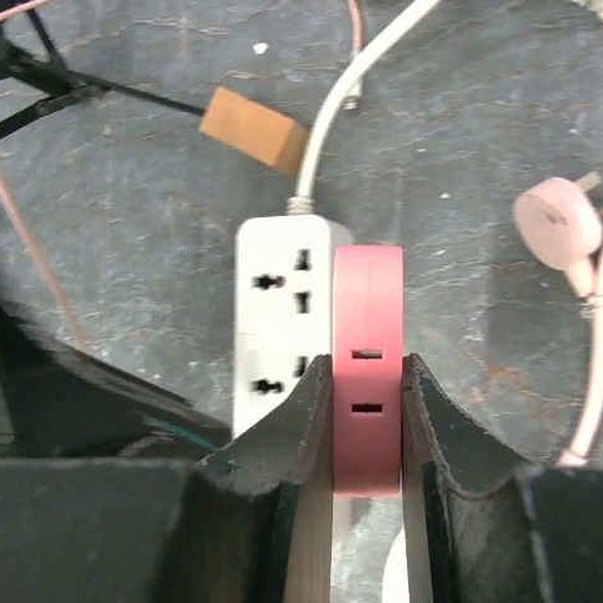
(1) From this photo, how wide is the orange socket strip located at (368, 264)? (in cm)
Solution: 1.6 centimetres.
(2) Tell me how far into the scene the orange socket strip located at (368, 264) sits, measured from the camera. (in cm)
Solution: 12.7 centimetres.
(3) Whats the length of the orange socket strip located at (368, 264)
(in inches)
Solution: 2.4 inches.
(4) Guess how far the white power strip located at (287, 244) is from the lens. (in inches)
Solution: 10.0 inches.
